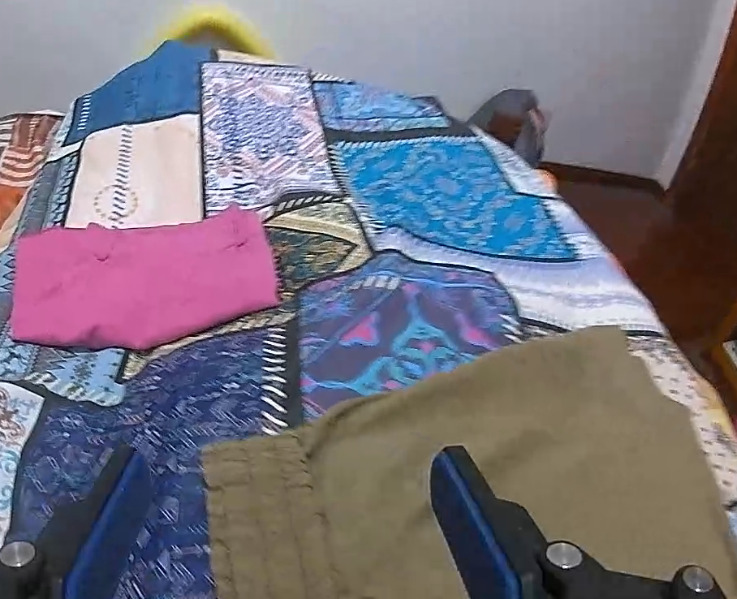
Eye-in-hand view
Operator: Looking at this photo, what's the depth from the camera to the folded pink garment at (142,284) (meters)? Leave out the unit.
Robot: 0.44
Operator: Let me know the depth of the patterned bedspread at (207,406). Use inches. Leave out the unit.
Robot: 11
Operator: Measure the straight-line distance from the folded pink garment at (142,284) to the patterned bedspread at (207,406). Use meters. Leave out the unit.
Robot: 0.20
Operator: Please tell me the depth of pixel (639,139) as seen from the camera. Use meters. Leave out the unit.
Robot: 2.00
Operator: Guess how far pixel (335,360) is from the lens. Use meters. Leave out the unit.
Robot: 0.33
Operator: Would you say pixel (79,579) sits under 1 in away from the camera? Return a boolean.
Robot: False
